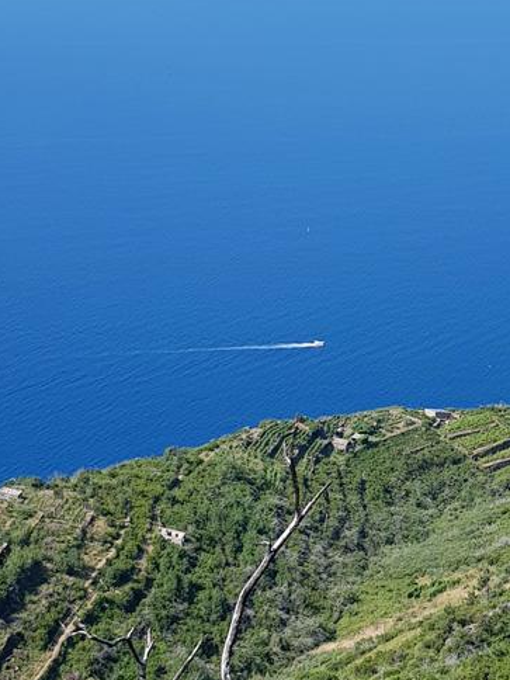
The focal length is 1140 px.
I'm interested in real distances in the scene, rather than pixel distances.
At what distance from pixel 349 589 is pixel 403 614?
20.1ft

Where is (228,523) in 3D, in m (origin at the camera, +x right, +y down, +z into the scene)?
(-0.96, 6.90, 42.44)

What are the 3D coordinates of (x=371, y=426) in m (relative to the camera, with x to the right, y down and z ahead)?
(5.78, 4.34, 55.85)

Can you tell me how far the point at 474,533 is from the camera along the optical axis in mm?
43332

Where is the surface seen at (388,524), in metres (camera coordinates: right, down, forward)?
(5.58, 7.78, 46.95)

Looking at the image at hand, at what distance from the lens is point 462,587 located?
116ft

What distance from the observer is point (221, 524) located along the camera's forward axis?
42371mm

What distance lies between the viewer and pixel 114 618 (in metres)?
37.2

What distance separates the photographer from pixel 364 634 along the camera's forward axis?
35.7m

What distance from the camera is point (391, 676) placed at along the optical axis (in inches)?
1112

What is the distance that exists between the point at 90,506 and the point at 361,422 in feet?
57.6

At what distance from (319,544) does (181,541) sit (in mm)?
6460

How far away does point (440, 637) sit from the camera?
97.7ft

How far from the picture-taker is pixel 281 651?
3716 cm

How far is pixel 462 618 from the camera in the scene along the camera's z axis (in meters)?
30.4
